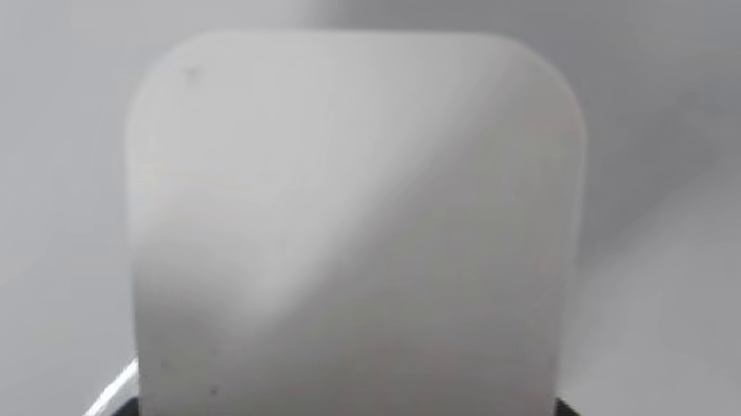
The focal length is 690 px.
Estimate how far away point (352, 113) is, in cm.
9.1
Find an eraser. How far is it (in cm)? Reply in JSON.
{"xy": [351, 309], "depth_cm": 9.5}
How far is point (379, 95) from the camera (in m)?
0.090
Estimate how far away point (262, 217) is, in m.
0.093
